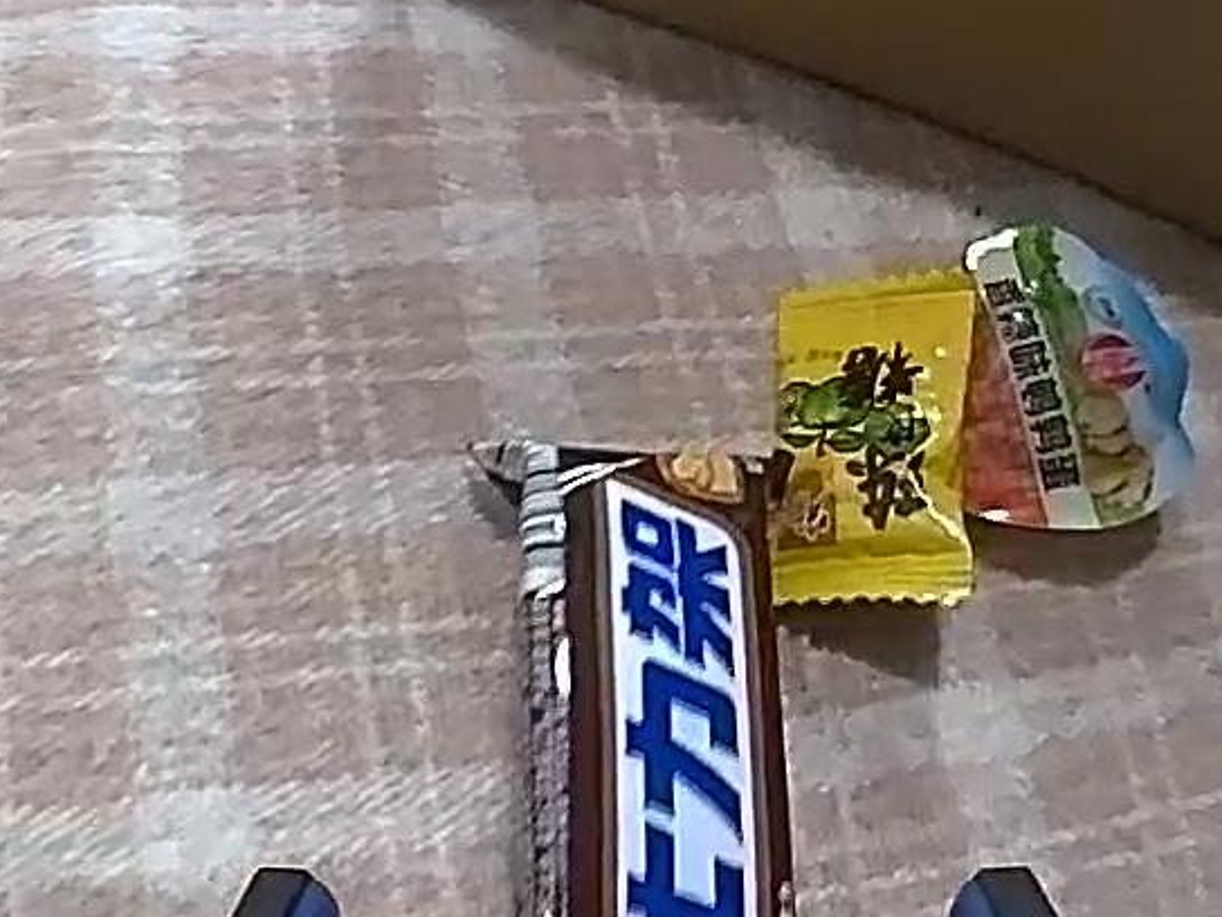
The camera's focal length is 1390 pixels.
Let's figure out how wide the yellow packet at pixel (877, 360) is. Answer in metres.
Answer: 0.023 metres
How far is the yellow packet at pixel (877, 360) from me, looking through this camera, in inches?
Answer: 6.9 inches
